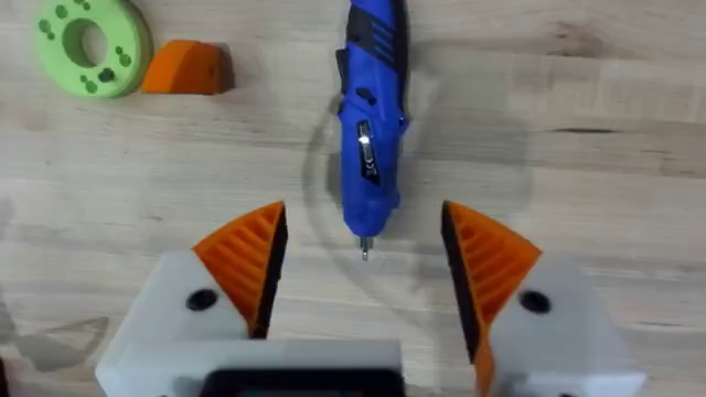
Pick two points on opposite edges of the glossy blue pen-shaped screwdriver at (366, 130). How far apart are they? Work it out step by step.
True size ≈ 5.0 cm
Edge pixels: (341, 130), (405, 130)
Apparent size = 405 - 341 = 64 px
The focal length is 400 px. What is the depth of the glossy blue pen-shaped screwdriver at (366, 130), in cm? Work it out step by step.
Depth = focal length * true size / apparent size = 400 * 5.0 / 64 = 31.2 cm
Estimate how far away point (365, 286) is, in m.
0.382
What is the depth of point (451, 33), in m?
0.327
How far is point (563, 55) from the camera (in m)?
0.325
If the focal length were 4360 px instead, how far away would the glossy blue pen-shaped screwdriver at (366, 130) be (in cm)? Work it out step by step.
Depth = focal length * true size / apparent size = 4360 * 5.0 / 64 = 340.6 cm
